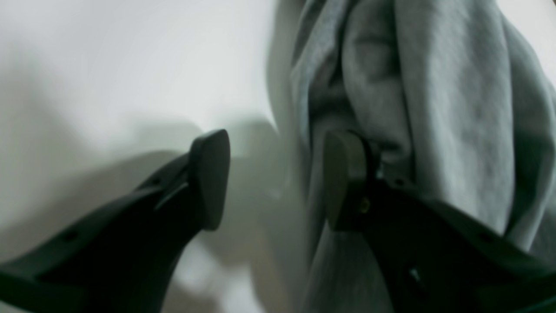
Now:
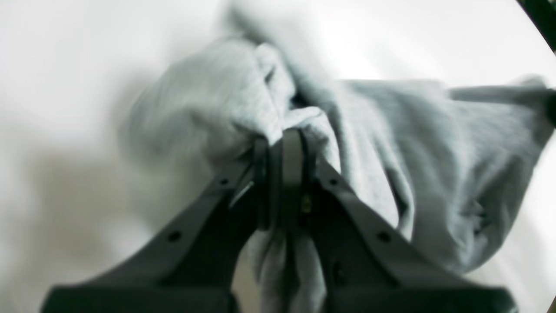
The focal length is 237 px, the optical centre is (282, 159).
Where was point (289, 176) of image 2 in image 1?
moved
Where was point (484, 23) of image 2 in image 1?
out of view
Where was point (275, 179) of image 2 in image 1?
moved
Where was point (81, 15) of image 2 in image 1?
out of view
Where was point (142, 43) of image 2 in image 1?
out of view
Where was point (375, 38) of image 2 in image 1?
out of view
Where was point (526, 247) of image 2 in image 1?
out of view
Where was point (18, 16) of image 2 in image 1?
out of view
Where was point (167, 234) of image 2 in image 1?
on the gripper
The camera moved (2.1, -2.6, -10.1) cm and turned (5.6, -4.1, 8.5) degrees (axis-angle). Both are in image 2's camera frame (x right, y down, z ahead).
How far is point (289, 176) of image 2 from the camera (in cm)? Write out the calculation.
Same point in image 1: it moved, so can't triangulate
Estimated depth ≈ 9.6 cm
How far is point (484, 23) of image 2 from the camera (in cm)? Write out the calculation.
Same point in image 1: out of view, so can't triangulate
Estimated depth ≈ 38.9 cm
